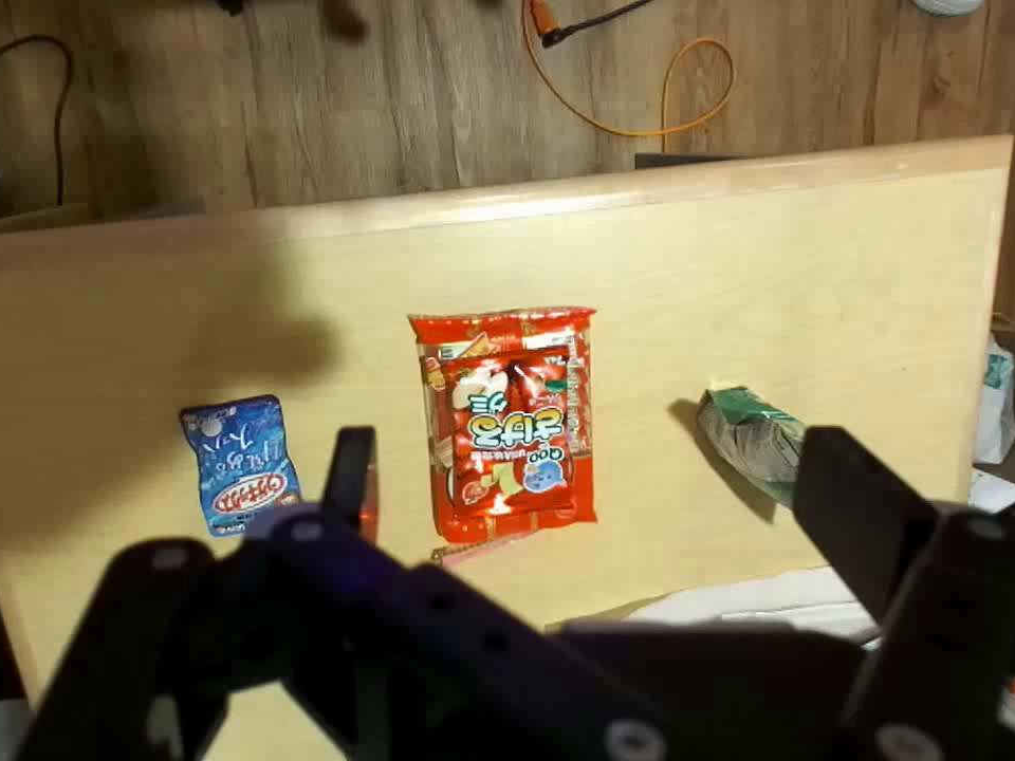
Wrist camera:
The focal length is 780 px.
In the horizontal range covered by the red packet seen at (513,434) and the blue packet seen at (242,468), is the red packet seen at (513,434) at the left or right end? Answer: right
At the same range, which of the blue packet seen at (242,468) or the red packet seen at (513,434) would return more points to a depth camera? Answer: the red packet
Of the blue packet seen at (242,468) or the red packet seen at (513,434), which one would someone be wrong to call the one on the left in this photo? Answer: the red packet
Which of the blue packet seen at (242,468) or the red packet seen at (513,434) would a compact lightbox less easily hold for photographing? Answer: the red packet
